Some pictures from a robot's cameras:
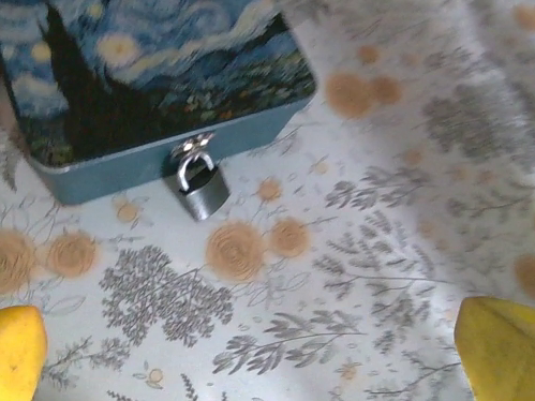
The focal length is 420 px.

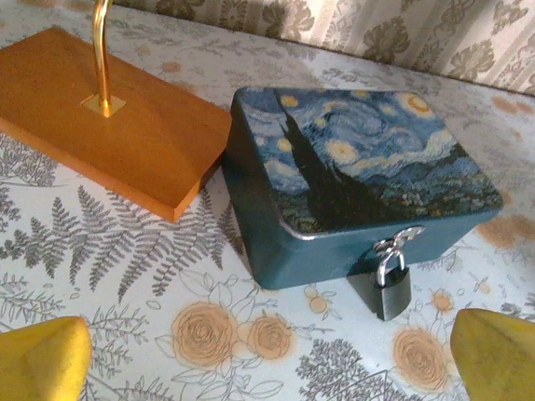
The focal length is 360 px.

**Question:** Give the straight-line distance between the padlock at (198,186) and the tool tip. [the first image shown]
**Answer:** From the fingertips, the distance to the padlock at (198,186) comes to 7.1 inches.

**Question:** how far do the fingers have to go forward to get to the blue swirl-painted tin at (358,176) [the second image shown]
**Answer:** The blue swirl-painted tin at (358,176) lies ahead of the gripper tips, along the gripper axis, by 5.7 inches.

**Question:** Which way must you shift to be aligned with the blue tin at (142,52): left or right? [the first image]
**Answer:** The side of the gripper that the blue tin at (142,52) is on is the left.

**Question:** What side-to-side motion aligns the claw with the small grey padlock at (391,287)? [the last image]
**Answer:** The sideways correction needed to align the end effector with the small grey padlock at (391,287) is 3.3 inches right.

